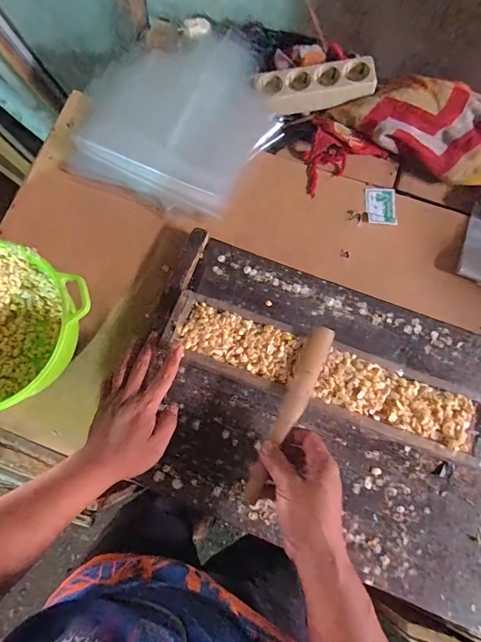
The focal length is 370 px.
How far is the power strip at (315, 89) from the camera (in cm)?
59.0
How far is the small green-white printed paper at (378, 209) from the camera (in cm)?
59.0
